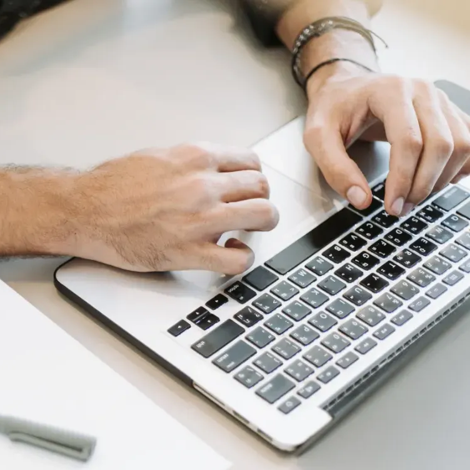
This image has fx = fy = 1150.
Prompt: What depth would a depth sensor at the camera report for the black keyboard key at (314, 241), in cm?
Response: 88 cm or so.

Prompt: How far apart are the black keyboard key at (314, 241) and the shift key at (218, 338) in real space, point to point, in cm?
Response: It's about 13 cm.

Prompt: Pixel (453, 296) is how far from pixel (130, 205), in cm?
Response: About 25 cm.

Prompt: Tell me the distance from the camera to the shift key at (218, 338). (Unit: cm)
Response: Close to 80 cm.

Prompt: So which is further, pixel (304, 204) or pixel (319, 417)?
Response: Probably pixel (304, 204).

